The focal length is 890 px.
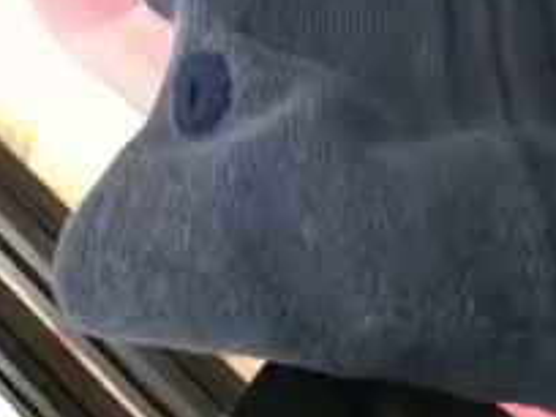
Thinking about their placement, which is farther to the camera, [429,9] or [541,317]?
[429,9]

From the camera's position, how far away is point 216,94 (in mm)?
108

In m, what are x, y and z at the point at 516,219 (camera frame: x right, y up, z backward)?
(0.023, -0.001, -0.086)

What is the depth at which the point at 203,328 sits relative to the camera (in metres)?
0.096

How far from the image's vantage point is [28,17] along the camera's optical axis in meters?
0.258

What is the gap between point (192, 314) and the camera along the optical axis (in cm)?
9.7

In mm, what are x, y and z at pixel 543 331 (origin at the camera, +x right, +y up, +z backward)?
(25, -12, -85)

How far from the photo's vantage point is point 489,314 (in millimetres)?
84

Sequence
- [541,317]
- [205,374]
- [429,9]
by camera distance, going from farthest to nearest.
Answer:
[205,374] > [429,9] > [541,317]

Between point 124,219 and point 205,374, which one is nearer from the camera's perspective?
point 124,219

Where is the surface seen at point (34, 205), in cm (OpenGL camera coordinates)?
(-7.9, 0.1, -28.3)

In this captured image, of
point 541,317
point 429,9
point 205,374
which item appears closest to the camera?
point 541,317

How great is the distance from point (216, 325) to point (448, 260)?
26 mm

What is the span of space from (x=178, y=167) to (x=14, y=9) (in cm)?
18.0

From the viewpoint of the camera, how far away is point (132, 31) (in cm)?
22.9

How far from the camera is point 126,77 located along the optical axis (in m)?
0.236

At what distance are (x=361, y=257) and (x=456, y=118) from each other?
31mm

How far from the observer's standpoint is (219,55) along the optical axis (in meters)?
0.109

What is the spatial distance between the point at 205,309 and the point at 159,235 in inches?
0.41

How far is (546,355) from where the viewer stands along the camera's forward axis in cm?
8.5

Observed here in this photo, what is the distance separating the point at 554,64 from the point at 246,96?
41 millimetres
